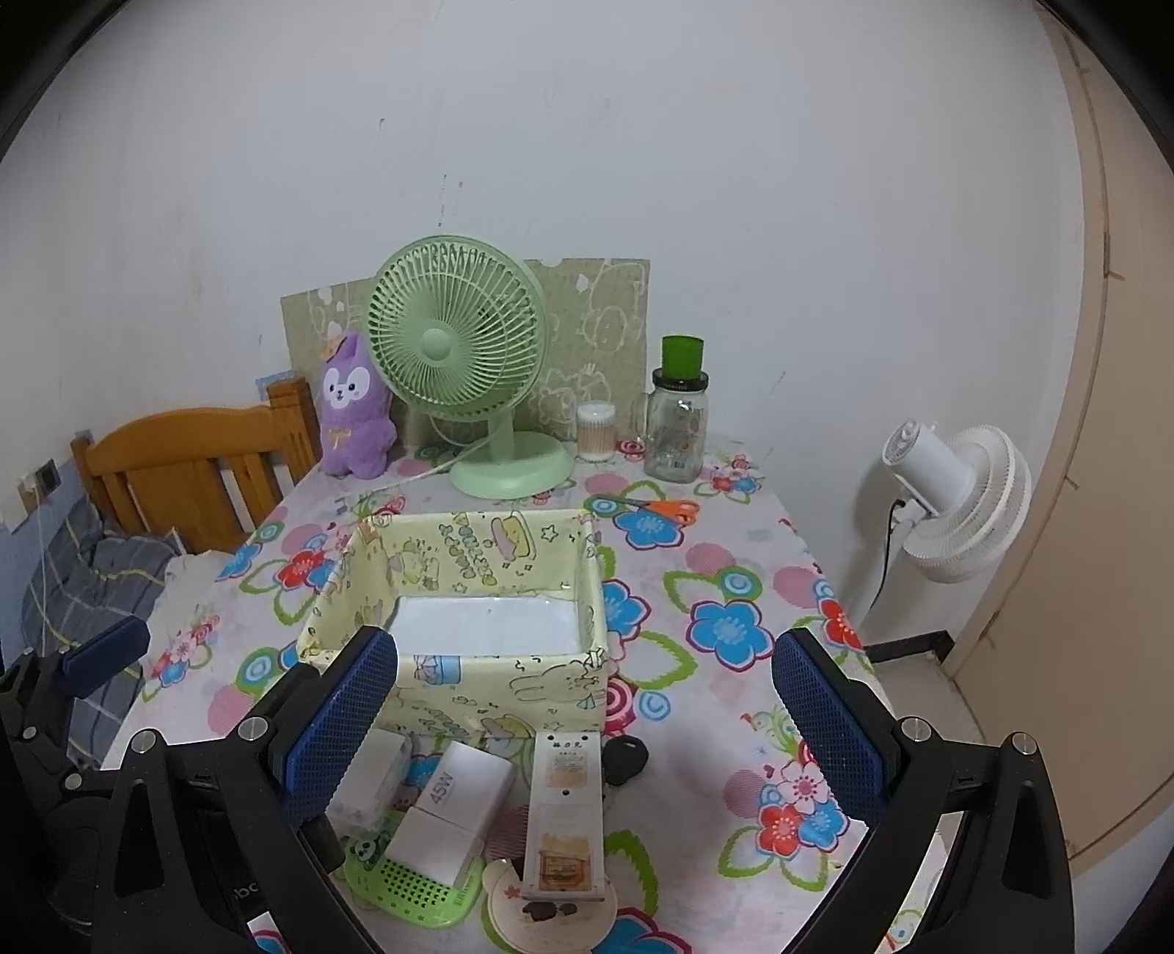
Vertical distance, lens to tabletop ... 0.298 m
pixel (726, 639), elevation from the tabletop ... 0.000 m
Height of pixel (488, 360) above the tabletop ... 0.190 m
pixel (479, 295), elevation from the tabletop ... 0.257 m
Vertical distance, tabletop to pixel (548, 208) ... 0.360 m
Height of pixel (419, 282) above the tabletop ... 0.277 m
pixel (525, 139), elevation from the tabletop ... 0.471 m
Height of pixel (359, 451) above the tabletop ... 0.045 m
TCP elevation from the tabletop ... 0.198 m
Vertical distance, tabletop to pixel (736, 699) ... 0.000 m
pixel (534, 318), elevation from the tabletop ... 0.228 m
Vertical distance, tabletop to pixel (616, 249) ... 0.296 m
